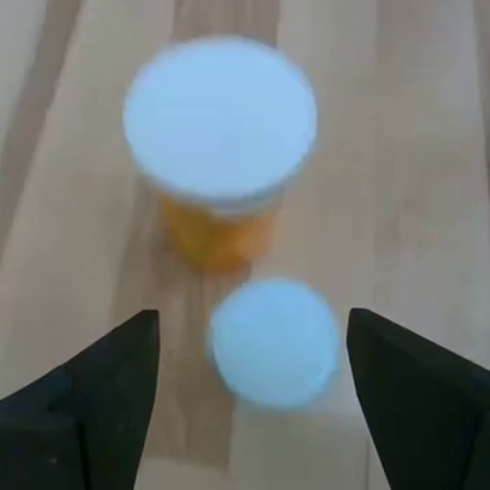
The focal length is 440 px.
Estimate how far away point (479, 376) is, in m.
0.067
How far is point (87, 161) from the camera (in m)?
0.175
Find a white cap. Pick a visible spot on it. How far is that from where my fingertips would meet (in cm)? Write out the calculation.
Where the fingertips would meet: pixel (244, 322), depth ≈ 10.9 cm
White cap: pixel (221, 106), depth ≈ 10.2 cm
Ahead = object depth − fingertip depth = 10.2 − 10.9 = -0.7 cm
Right of the fingertips ≈ -0.6 cm
Down from the fingertips ≈ -5.1 cm
Total distance = √(ahead² + right² + down²) = √((-0.7)² + (-0.6)² + (-5.1)²) = 5.2 cm
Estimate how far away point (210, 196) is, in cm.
9.6
